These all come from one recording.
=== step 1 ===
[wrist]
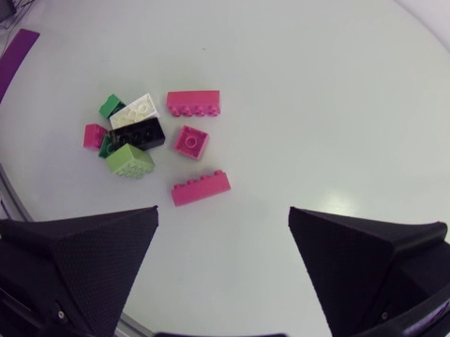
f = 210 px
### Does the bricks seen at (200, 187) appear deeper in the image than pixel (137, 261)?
Yes.

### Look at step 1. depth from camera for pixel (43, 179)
Roughly 270 mm.

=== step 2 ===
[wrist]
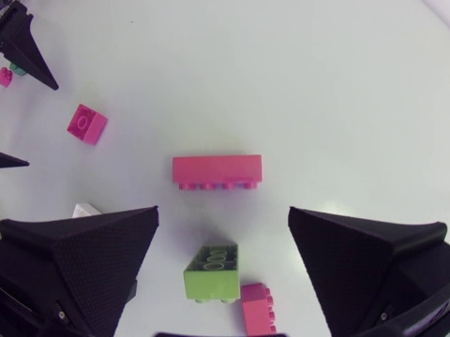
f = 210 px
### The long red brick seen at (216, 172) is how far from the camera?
Roughly 147 mm.

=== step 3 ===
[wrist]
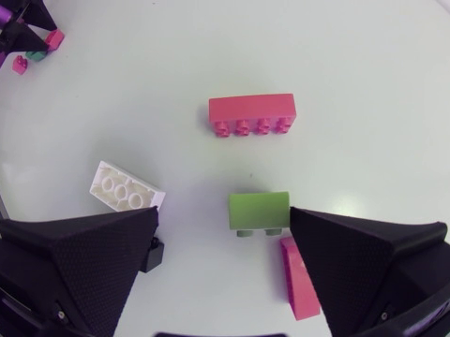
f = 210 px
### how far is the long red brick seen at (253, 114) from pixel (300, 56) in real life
Roughly 97 mm.

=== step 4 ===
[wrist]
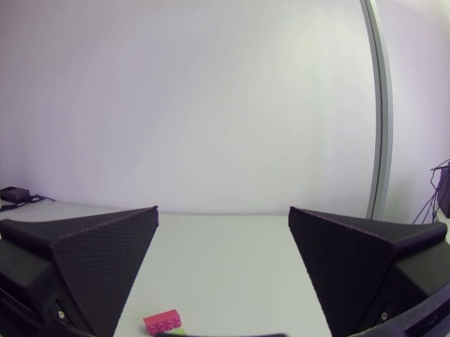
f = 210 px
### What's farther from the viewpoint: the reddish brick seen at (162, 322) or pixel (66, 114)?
Pixel (66, 114).

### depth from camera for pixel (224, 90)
Roughly 775 mm.

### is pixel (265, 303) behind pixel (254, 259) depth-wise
No.

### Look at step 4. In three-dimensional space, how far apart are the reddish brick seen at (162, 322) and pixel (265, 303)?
Roughly 203 mm.

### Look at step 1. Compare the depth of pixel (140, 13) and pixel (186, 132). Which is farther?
Pixel (140, 13).

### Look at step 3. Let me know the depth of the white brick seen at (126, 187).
Roughly 162 mm.

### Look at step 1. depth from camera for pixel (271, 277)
Roughly 239 mm.

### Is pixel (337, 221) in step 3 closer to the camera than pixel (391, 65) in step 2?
Yes.

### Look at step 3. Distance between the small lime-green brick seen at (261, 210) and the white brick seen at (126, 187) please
Roughly 114 mm.

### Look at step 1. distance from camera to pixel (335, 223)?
Roughly 71 mm.

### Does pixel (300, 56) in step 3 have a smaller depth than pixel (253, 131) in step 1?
Yes.

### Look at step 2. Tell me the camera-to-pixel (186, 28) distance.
Roughly 199 mm.

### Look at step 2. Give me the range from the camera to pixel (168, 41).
Roughly 198 mm.

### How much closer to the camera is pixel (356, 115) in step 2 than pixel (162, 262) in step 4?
330 mm.

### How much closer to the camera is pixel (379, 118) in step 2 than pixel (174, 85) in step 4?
597 mm.

